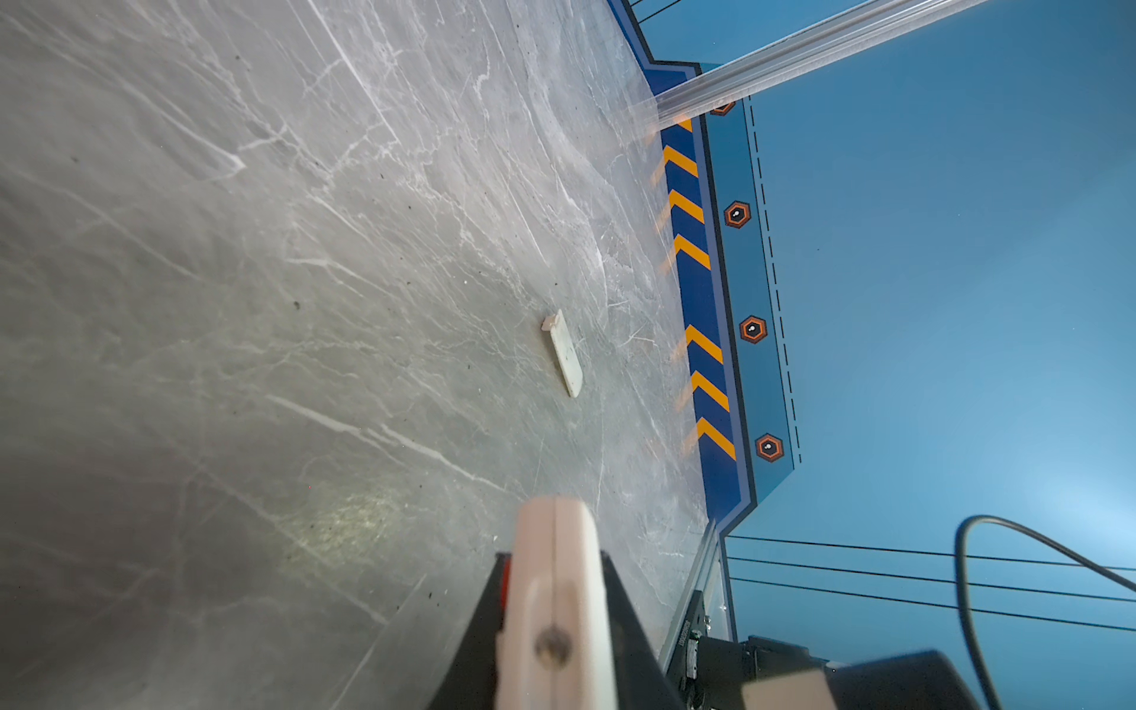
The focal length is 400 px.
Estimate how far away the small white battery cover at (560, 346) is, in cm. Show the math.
Physical size ≈ 6.2 cm
Edge pixels: (549, 315), (579, 393)
Apparent size = √((579 − 549)² + (393 − 315)²) = 84 px
Depth = focal length × physical size / apparent size = 400 × 6.2 / 84 = 29.5 cm
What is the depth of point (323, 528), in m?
0.130
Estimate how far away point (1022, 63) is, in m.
0.546
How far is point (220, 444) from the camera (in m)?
0.108
